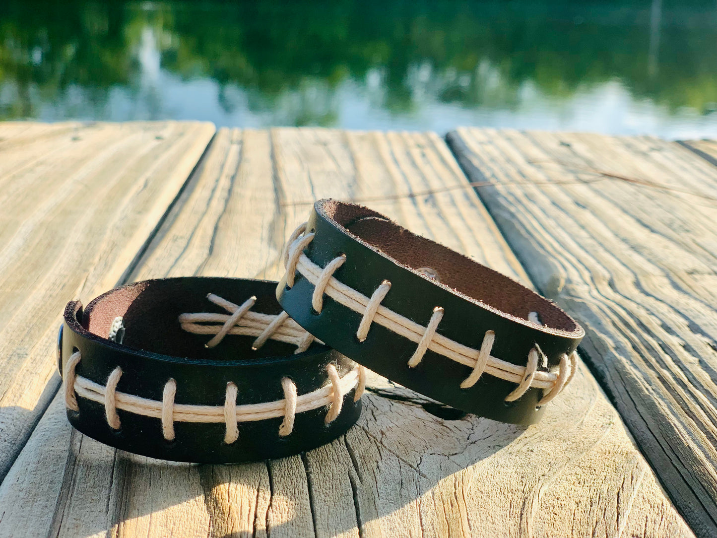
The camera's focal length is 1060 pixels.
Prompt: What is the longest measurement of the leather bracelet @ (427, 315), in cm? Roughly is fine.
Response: 7cm or so.

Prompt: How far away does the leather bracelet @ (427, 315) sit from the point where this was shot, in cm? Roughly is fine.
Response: It's about 22cm away.

